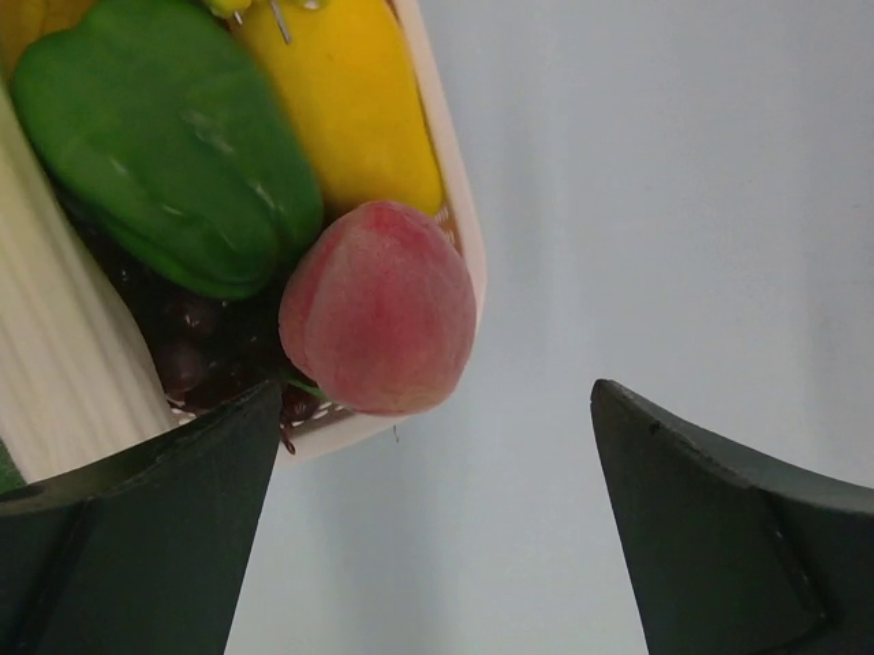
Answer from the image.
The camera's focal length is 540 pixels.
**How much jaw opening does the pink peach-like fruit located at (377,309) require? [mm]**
Roughly 68 millimeters.

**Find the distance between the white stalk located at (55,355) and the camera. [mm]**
I'd estimate 157 millimeters.

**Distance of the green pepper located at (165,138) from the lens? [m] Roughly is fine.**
I'd say 0.16 meters.

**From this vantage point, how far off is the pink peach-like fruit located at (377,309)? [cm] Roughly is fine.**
About 17 centimeters from the camera.

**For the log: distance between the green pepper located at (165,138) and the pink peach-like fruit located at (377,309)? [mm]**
They're about 82 millimeters apart.

